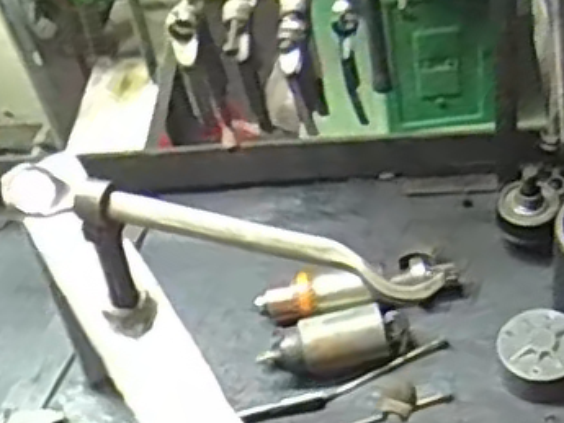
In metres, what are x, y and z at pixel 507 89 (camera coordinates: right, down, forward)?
(0.222, -0.121, 0.943)

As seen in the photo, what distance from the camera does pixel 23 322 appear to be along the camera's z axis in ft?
3.286

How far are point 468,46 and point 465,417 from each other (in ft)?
1.485

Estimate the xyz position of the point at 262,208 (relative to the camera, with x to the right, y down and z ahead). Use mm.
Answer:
(-21, -3, 1082)

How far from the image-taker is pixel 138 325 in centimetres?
59.7

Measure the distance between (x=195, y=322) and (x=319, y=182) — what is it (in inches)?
8.07

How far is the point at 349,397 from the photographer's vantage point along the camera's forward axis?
868mm

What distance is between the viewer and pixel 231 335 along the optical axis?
969 mm

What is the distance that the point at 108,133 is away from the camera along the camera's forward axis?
139.9 centimetres

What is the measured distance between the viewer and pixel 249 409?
2.896ft

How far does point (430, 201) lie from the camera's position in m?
1.032

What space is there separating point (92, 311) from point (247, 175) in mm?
499

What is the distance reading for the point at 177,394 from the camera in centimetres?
57.4

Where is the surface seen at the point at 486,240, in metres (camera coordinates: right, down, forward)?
(0.210, 0.029, 0.975)

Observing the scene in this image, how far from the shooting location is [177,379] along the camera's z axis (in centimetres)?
58.1

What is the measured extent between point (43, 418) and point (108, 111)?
627 mm
